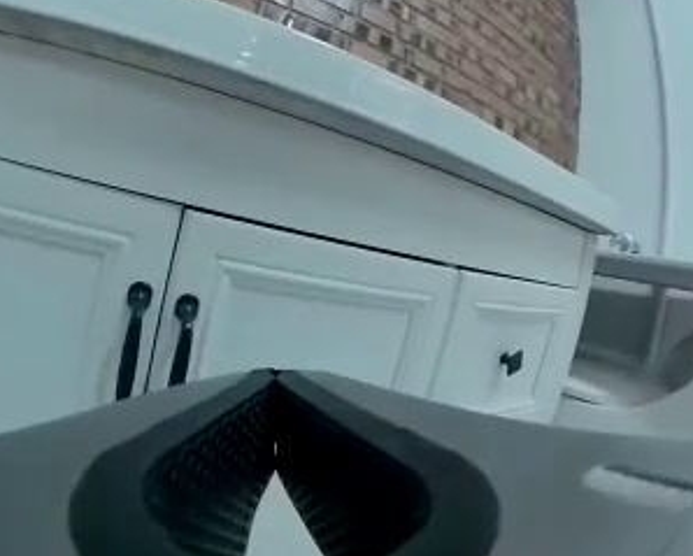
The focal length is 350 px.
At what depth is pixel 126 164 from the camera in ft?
0.69

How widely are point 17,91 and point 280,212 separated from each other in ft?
0.74

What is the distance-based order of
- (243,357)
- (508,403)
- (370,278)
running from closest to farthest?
(243,357) → (370,278) → (508,403)

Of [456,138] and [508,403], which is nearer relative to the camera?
[456,138]

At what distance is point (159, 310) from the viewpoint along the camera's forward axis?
0.25m

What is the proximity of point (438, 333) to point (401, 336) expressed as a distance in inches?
1.93

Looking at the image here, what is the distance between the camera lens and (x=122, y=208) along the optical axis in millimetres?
217

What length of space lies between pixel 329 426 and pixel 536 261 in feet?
1.55

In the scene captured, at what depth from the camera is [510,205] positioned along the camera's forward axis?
42.1 centimetres

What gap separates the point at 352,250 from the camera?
12.61 inches

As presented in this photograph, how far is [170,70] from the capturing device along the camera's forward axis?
0.651 ft

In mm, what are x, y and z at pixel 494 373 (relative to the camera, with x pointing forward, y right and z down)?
(472, 197, 130)

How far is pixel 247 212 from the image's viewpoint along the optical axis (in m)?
0.27

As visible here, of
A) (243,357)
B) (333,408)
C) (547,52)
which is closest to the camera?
(333,408)

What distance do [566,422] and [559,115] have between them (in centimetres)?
114.6

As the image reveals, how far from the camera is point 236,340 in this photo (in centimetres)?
28.5

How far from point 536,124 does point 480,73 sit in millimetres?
349

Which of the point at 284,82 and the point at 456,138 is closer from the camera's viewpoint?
the point at 284,82

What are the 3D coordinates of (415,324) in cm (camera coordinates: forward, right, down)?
(37.6, 7.1, 4.9)

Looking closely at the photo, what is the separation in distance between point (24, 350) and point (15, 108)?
18.4 centimetres

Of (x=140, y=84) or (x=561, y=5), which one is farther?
(x=561, y=5)

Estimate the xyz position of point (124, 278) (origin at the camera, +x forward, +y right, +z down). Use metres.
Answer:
(0.230, -0.163, 0.005)

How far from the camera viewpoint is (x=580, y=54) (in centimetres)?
132.9
